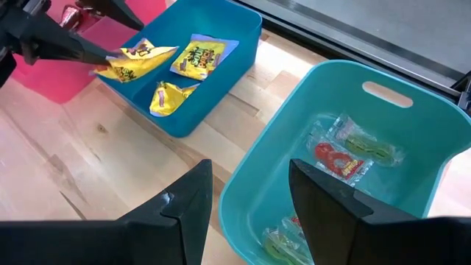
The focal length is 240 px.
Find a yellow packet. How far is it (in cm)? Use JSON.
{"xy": [143, 57], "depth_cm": 23.8}
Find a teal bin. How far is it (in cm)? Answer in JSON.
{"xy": [425, 127], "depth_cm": 22.4}
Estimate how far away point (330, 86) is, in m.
0.258
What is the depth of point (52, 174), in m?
0.294
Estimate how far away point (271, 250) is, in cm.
22.4
